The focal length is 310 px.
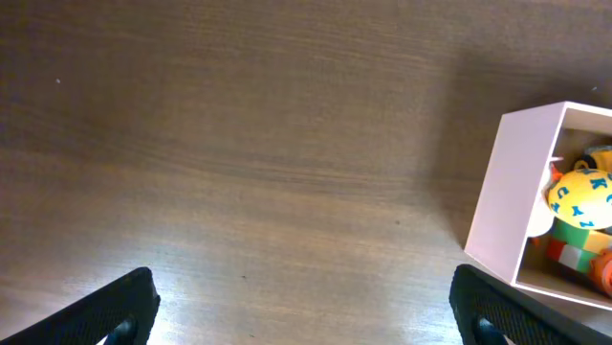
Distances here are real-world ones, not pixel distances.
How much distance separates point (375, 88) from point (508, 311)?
1.190 ft

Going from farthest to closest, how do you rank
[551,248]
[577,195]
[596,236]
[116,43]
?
[116,43]
[551,248]
[596,236]
[577,195]

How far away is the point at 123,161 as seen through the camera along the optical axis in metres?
0.43

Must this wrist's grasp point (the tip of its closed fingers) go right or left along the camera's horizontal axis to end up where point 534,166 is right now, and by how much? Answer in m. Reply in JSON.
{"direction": "right", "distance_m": 0.231}

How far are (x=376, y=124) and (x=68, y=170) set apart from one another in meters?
0.43

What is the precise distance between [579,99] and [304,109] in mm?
349

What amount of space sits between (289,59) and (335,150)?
13.3 cm

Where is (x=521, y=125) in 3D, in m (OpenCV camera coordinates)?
(0.241, -0.054, 0.346)

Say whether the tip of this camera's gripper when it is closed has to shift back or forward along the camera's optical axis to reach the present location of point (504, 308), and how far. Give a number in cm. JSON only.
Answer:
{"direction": "back", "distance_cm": 2.4}

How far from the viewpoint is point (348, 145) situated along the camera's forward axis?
16.04 inches

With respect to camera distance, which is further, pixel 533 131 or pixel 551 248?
pixel 551 248

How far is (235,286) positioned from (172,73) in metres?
0.30

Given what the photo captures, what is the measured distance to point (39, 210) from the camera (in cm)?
43.7

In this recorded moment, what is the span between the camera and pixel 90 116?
42.5 cm

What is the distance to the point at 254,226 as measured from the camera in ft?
1.38

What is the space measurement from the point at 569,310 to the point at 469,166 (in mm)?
235

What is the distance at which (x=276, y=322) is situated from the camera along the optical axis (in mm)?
428

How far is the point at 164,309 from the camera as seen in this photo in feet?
1.43

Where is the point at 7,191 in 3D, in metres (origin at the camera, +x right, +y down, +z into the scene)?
(-0.428, 0.025, 0.438)

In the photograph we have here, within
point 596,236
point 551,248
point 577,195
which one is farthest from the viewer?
point 551,248

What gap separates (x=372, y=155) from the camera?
0.41 meters

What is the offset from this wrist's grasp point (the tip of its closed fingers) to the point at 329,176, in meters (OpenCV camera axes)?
(0.030, -0.029, 0.316)

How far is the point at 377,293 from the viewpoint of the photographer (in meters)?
0.42

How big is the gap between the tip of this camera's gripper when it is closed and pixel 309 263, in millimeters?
337

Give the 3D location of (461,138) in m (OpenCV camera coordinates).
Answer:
(0.199, -0.045, 0.399)

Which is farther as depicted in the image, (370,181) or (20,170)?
(20,170)

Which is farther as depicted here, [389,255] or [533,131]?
[389,255]
